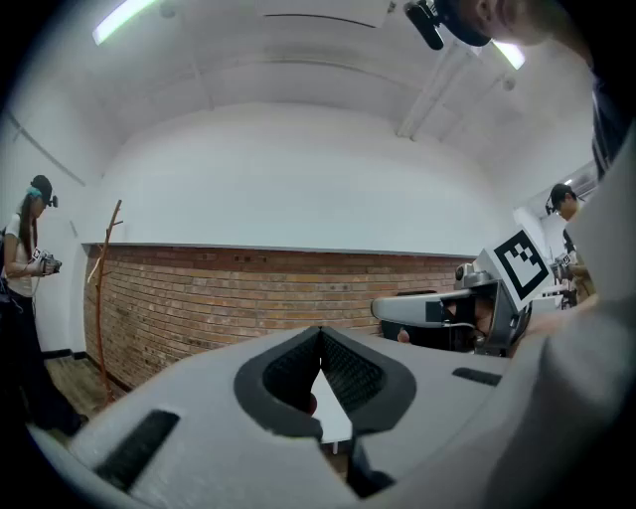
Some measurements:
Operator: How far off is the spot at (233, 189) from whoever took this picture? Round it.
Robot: 0.89 m
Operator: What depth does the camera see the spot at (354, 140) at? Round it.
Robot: 1.14 m
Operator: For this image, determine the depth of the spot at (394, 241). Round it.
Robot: 0.94 m
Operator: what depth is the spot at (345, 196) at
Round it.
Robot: 0.97 m
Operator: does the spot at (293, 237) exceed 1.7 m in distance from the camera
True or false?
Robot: false
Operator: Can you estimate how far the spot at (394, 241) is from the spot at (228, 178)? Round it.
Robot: 1.23 m
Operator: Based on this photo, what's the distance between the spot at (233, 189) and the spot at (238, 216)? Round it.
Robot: 0.22 m
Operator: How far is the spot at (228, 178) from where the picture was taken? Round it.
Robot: 0.91 m
